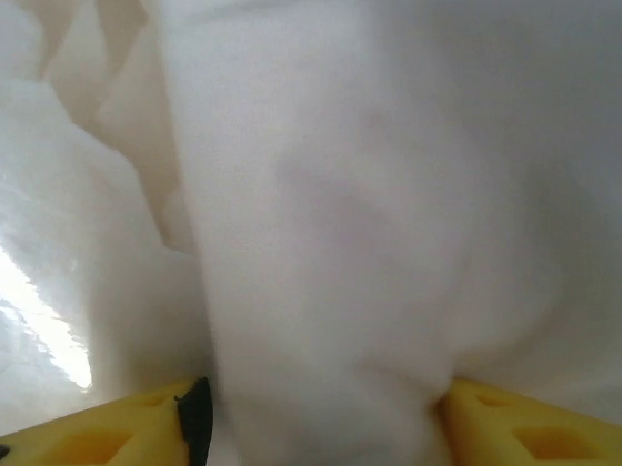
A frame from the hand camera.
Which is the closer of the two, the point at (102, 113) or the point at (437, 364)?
the point at (102, 113)
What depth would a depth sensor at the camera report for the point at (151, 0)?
7.1 centimeters
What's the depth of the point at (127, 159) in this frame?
7.7 centimeters
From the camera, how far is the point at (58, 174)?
7.6 centimeters
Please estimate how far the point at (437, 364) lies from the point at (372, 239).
3.3 centimeters
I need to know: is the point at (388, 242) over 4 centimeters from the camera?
yes
